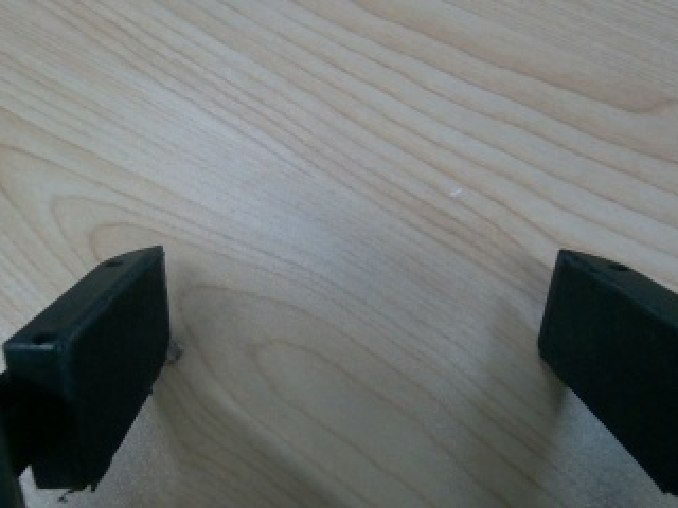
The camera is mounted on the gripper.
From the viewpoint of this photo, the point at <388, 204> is 4.7 in away.
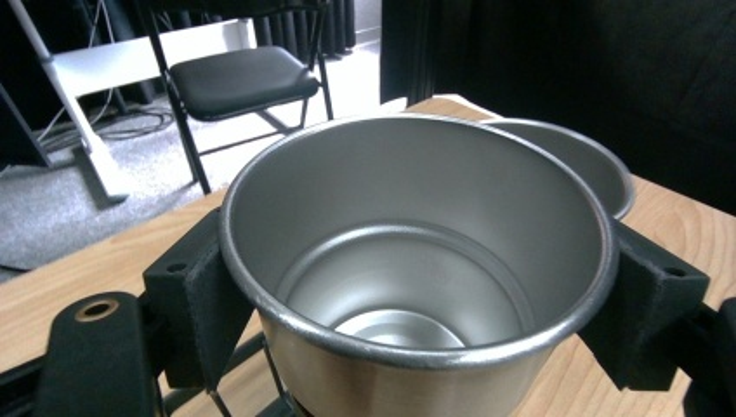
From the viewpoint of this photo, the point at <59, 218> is 49.7 in away.
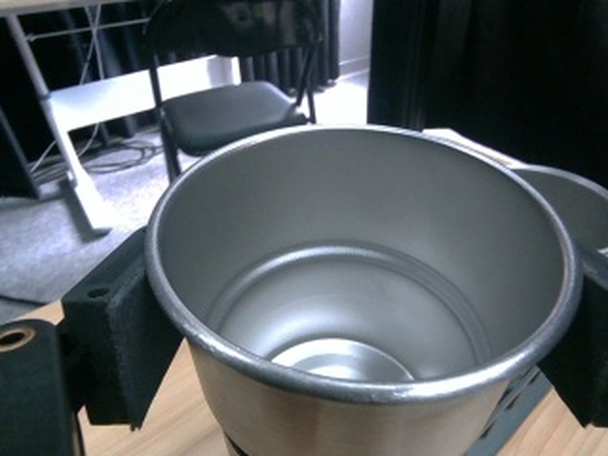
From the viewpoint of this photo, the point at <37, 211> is 62.9 in away.
